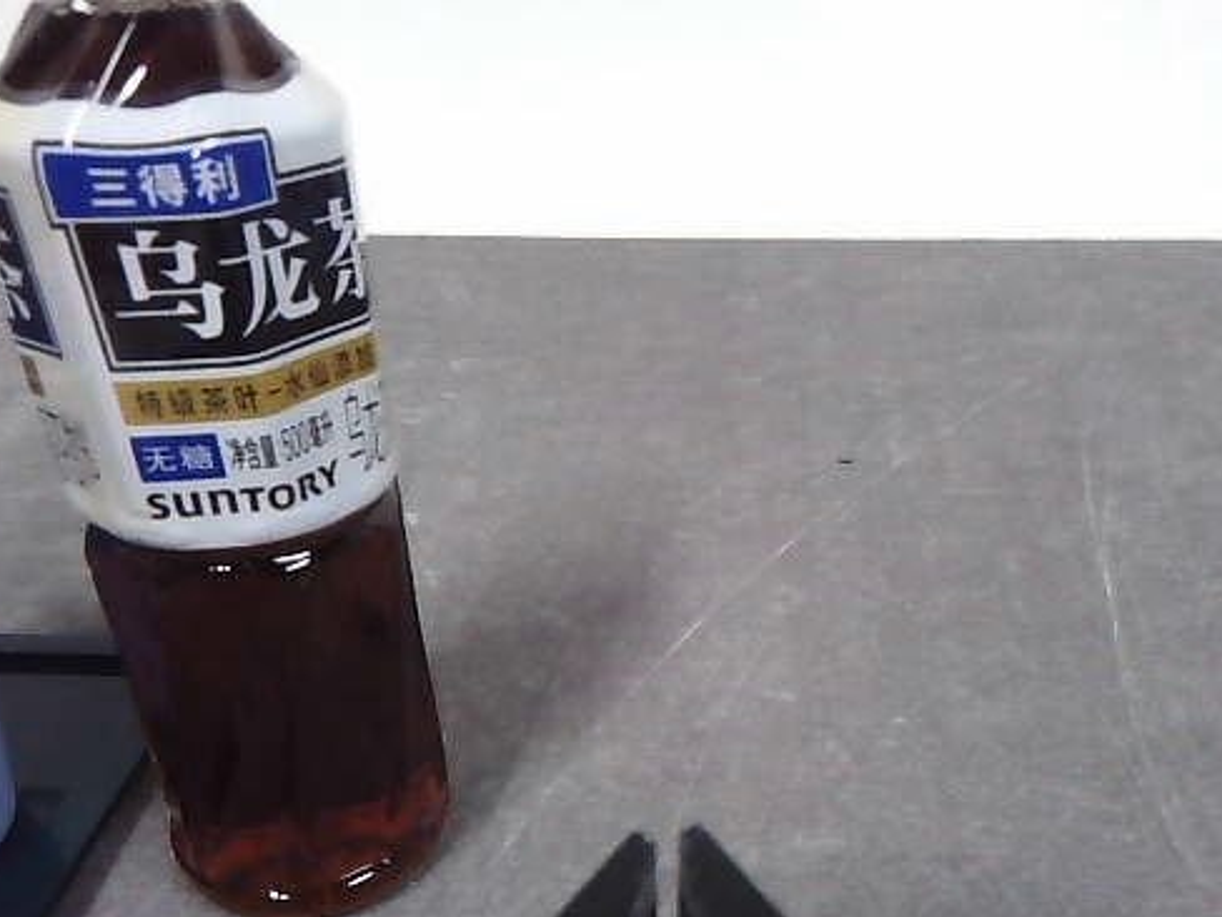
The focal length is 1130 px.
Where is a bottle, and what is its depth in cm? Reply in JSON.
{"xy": [148, 149], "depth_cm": 16.9}
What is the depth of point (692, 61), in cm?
62.4
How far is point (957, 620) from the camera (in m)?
0.365
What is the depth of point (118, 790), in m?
0.287
